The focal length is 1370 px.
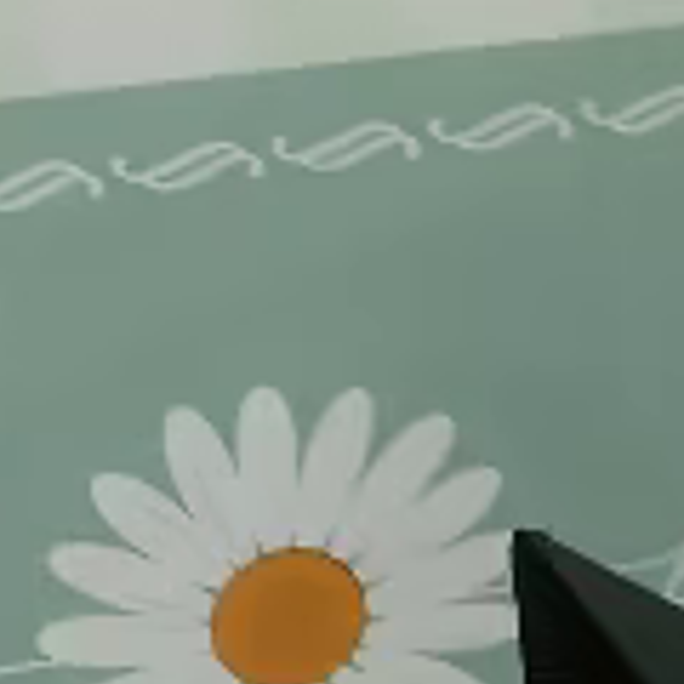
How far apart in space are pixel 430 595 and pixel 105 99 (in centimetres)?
14.3

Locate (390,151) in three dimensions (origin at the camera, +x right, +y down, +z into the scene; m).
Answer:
(0.010, -0.042, 0.300)

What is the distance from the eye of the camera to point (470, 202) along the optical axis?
0.308 m

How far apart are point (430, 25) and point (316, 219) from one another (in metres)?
0.048

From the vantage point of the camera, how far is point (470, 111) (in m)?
0.301

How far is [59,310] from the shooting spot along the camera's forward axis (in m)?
0.295

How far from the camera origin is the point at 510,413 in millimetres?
326

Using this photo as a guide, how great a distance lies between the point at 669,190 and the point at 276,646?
14.1 centimetres

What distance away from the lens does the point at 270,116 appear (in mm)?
292

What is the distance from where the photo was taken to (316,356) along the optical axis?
0.311m

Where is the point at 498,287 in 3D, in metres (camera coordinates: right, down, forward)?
(0.036, -0.012, 0.316)

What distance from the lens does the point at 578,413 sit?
330 millimetres

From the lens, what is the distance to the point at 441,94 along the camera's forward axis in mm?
299

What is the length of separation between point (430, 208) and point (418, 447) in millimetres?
57

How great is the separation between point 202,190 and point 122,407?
0.052 meters

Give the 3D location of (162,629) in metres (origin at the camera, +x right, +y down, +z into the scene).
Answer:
(-0.042, 0.068, 0.322)

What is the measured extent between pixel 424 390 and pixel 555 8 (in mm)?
90

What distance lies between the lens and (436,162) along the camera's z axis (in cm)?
30.3
